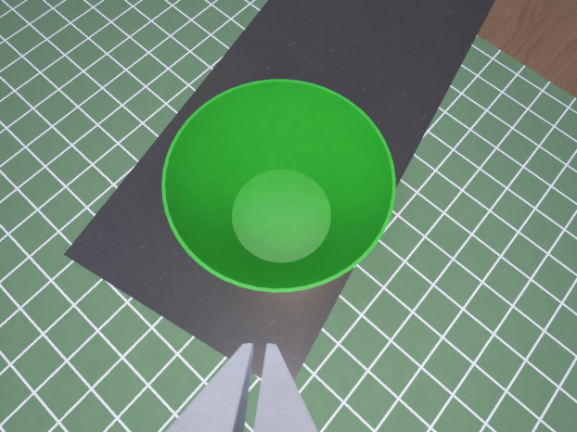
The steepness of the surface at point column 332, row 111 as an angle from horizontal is 74 deg.
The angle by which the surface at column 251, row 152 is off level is 63 deg.
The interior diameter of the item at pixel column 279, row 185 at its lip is 0.20 m.
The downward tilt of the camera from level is 71 deg.
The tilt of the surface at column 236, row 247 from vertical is 29 deg.
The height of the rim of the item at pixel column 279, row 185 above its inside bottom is 0.10 m.
